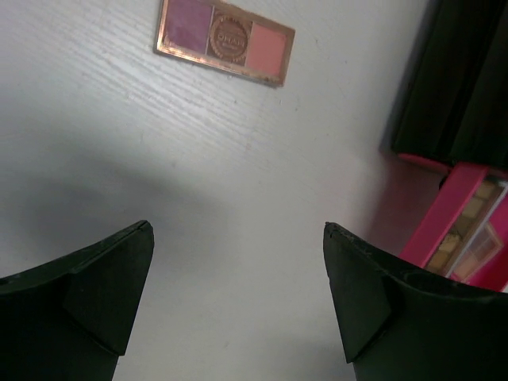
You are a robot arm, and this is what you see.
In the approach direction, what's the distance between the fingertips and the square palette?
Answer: about 6.1 inches
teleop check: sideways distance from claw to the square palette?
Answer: 0.9 inches left
